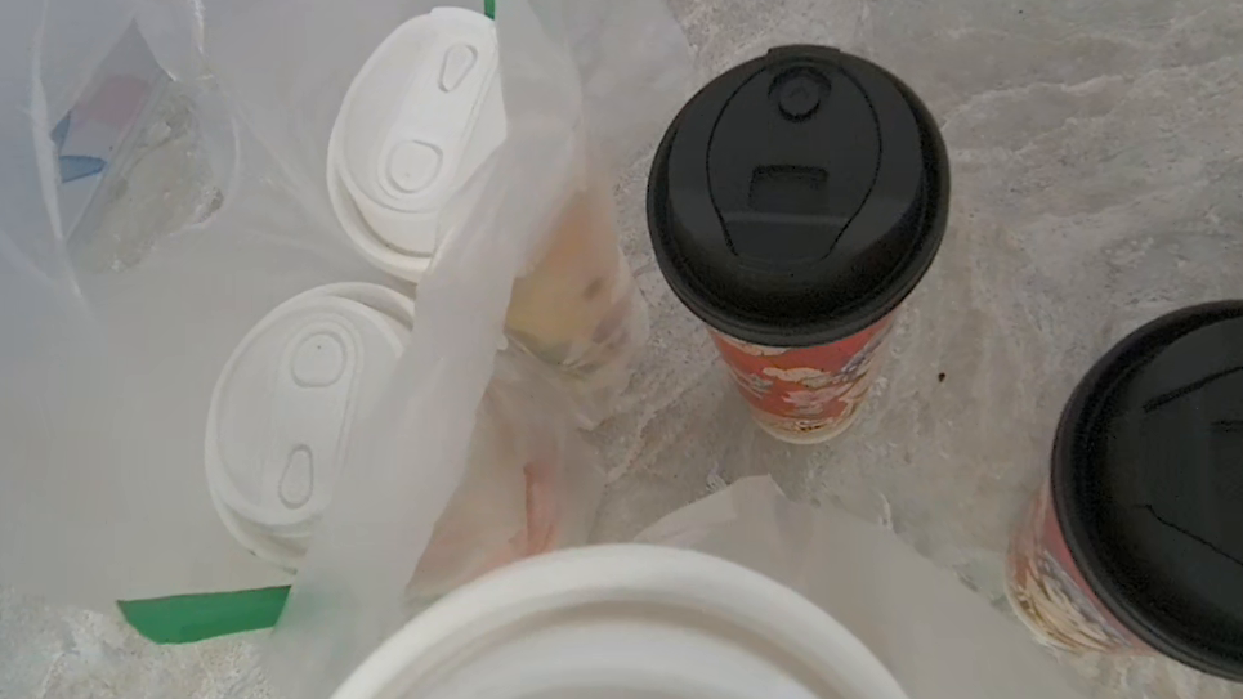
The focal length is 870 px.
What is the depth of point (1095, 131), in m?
0.43
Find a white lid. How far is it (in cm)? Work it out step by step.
Position in the image: (423, 110)
Opposite edges: (348, 91), (478, 169)
Size in pixels = sqrt((478 - 348)^2 + (169 - 91)^2) = 152 px
Actual size ≈ 5.3 cm
Distance from the camera = focal length * actual size / size in pixels = 870 * 5.3 / 152 = 30.3 cm
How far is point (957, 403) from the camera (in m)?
0.41
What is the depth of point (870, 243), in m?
0.24
